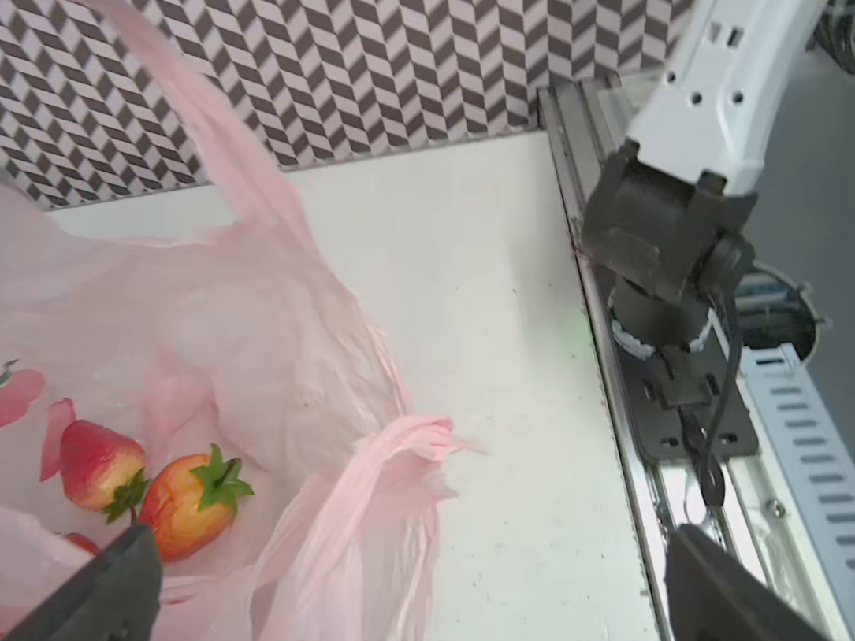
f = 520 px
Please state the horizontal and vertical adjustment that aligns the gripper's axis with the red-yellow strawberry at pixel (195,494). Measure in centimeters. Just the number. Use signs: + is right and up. -13.1, -20.6
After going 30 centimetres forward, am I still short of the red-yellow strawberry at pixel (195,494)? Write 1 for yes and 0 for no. 0
